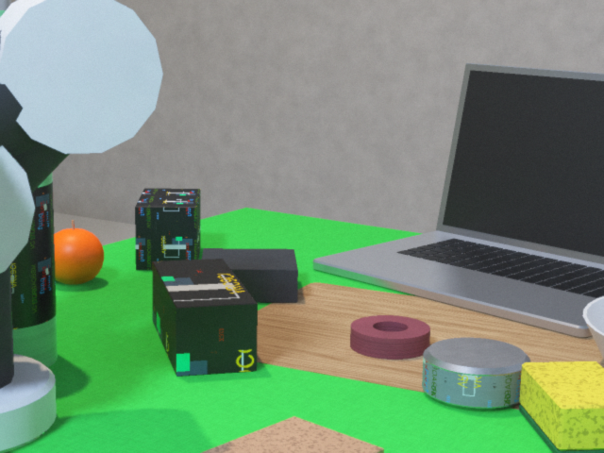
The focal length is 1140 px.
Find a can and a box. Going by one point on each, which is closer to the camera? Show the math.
Can: pixel (474, 374), depth: about 87.2 cm
Box: pixel (167, 226), depth: about 127.7 cm
Comparison: 87.2 < 127.7
Closer: can
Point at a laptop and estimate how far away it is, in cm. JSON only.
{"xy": [510, 205], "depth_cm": 139.4}
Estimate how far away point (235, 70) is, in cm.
430.9
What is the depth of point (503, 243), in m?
1.397
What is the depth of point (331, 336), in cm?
106.0
